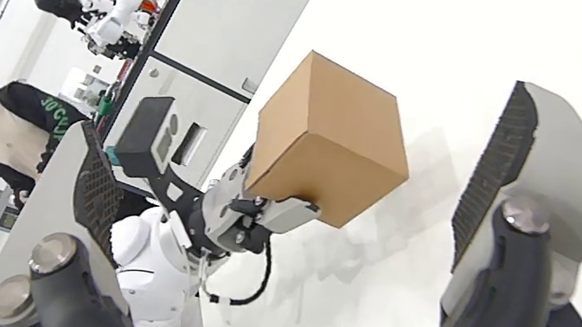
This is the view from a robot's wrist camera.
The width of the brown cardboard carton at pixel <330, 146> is 12.4 cm.
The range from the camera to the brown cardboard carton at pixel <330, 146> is 26.5 cm.
